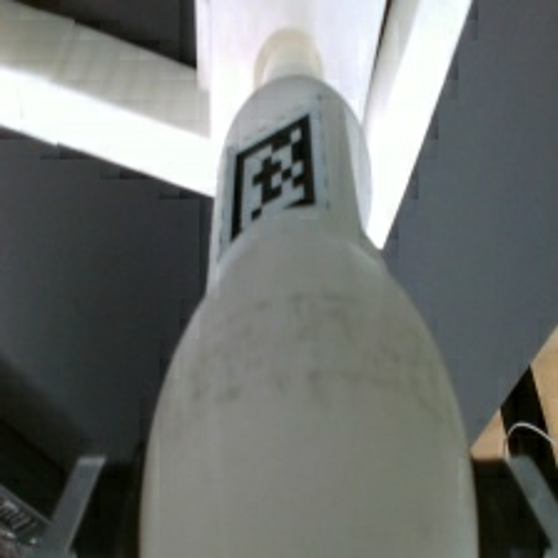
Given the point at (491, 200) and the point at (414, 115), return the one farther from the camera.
The point at (491, 200)

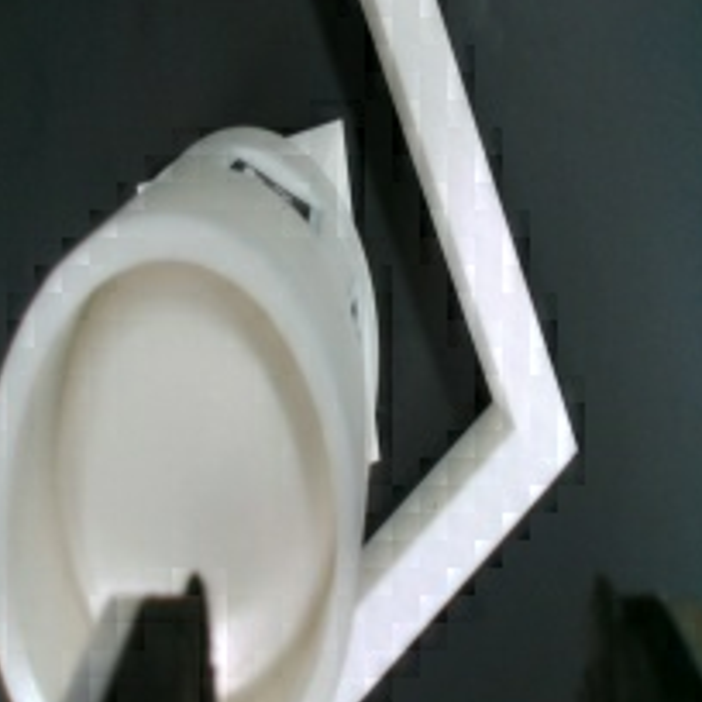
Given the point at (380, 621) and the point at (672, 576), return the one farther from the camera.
The point at (672, 576)

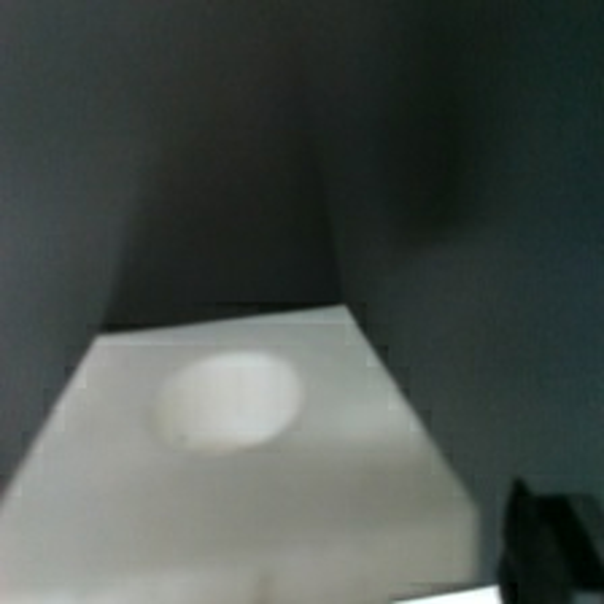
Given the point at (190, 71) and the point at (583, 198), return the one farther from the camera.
The point at (583, 198)

